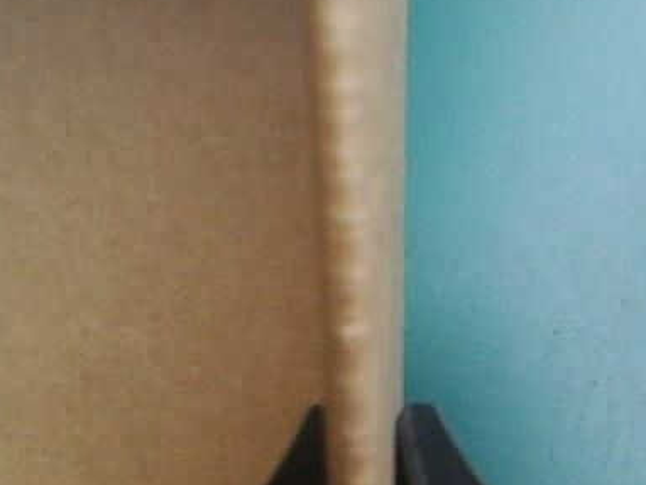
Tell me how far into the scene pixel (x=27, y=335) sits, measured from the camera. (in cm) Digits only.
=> 19.4
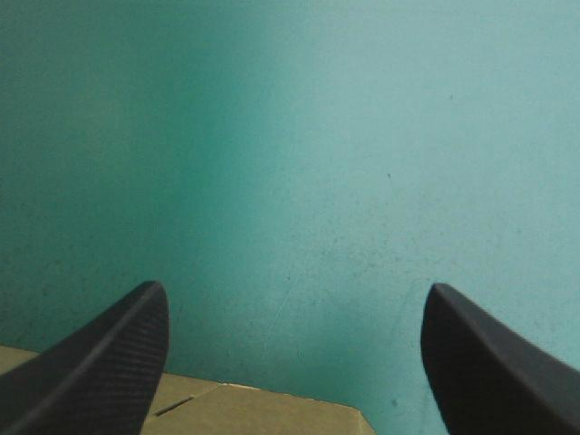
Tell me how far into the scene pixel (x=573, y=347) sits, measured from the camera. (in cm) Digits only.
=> 33.2
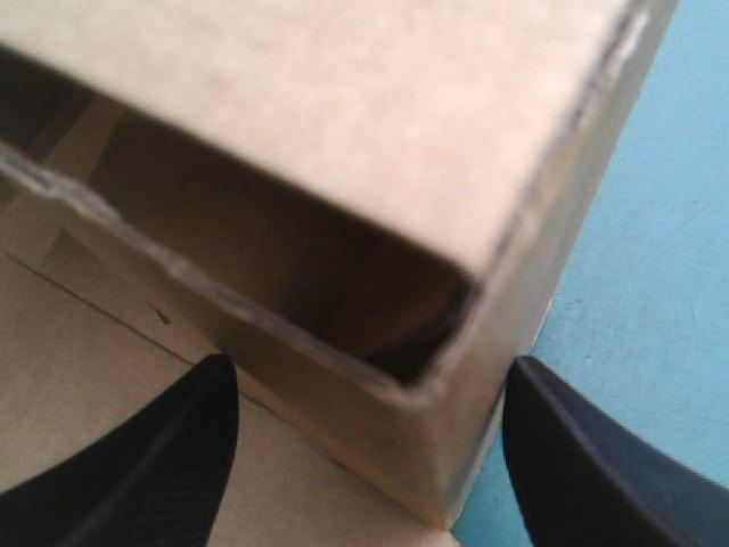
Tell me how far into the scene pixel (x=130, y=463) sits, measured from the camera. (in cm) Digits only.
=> 7.8
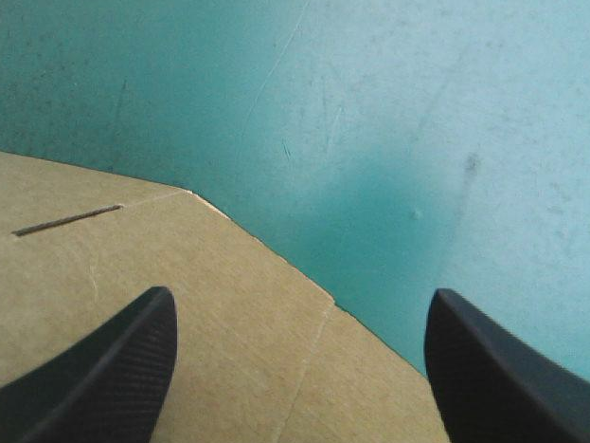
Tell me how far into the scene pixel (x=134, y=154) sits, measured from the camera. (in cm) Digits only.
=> 26.7
